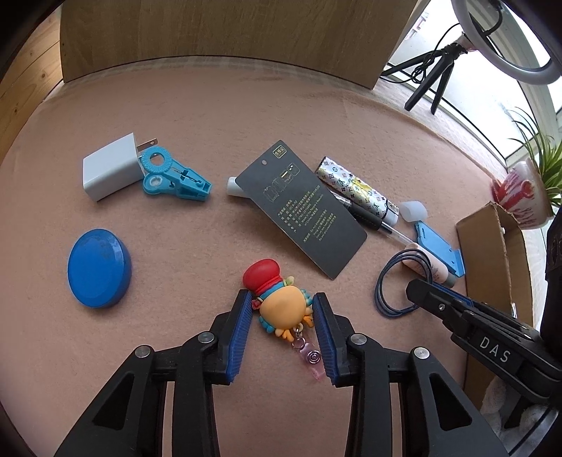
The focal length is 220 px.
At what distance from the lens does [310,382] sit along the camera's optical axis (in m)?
0.116

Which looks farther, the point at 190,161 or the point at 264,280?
the point at 190,161

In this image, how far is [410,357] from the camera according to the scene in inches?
2.54

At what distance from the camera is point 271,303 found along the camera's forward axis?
0.113m

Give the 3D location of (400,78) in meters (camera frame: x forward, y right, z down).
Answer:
(0.340, 0.275, -0.375)

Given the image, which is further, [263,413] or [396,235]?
[396,235]

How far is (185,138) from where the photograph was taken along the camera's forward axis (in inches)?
6.01

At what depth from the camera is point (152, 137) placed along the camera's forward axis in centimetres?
14.6

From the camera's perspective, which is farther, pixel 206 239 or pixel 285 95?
pixel 285 95

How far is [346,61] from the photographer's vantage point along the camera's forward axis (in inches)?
9.24

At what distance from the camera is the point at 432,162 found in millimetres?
241

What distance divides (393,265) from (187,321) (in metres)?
0.150

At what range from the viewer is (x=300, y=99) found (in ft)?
0.676

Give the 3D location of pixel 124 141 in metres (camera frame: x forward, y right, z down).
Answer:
(0.114, -0.114, -0.072)

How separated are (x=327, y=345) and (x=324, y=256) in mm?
70

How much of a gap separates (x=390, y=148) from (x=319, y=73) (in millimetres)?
164

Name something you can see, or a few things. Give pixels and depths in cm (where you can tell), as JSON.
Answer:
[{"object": "tripod", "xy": [438, 66]}, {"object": "bench", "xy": [266, 105], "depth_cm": 18.8}]

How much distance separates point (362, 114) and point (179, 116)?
21.3cm
